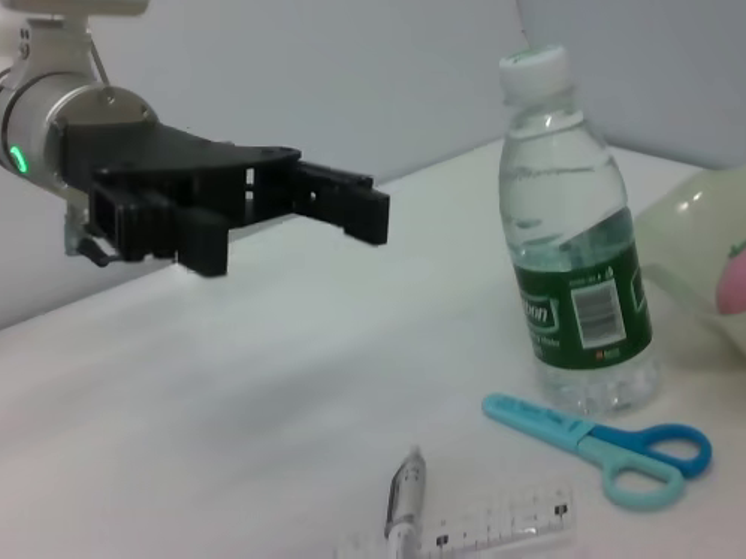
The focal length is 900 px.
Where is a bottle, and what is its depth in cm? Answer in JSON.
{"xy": [571, 260], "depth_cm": 40.5}
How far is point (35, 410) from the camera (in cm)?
62.2
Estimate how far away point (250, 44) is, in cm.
83.0
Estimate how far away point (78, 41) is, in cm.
40.2
